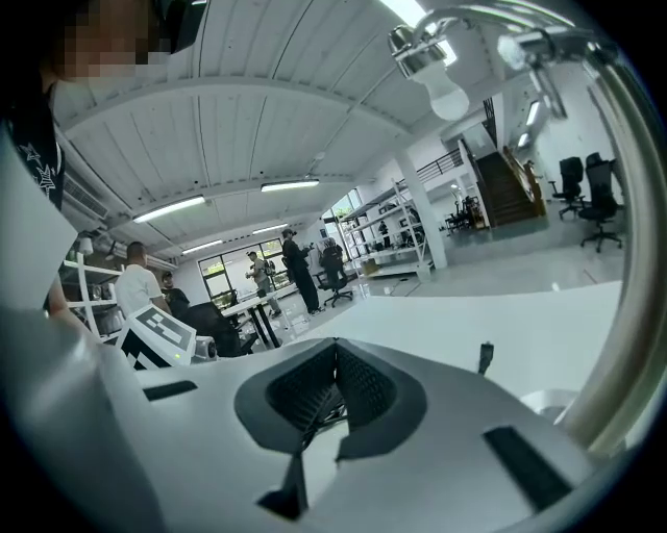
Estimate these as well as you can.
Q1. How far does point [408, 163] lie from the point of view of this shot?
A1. 2.65m.

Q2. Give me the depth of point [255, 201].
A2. 3.41m.

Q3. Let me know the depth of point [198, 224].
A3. 3.12m.

